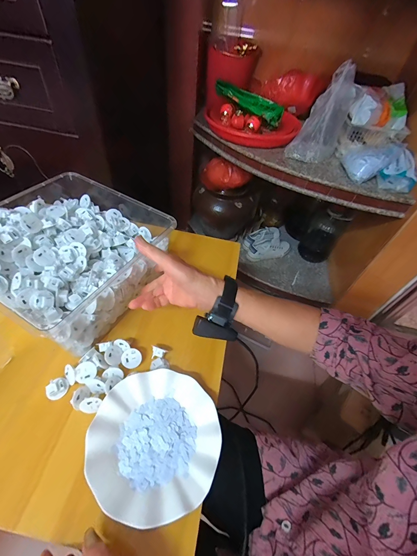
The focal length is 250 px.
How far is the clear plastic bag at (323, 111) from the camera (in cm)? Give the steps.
Edge pixels: (355, 65), (294, 159)
Real size ~ 36.7 cm
Size in pixels = sqrt((355 - 294)**2 + (159 - 65)**2) = 112 px
Depth = focal length * real size / size in pixels = 250 * 36.7 / 112 = 81.9 cm
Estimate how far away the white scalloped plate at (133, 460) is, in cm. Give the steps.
Edge pixels: (155, 369), (155, 528)
Real size ~ 23.6 cm
Size in pixels = 528 - 369 = 159 px
Depth = focal length * real size / size in pixels = 250 * 23.6 / 159 = 37.1 cm
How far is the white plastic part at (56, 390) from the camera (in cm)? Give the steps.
Edge pixels: (45, 387), (69, 387)
Real size ~ 3.9 cm
Size in pixels = 69 - 45 = 24 px
Depth = focal length * real size / size in pixels = 250 * 3.9 / 24 = 40.6 cm
